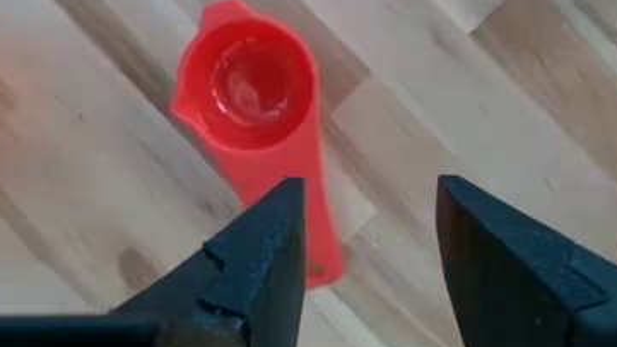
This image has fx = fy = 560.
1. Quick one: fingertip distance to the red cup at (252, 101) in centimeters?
16.2
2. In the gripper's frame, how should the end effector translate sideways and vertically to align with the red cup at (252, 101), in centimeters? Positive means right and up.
(-4.6, -3.5)
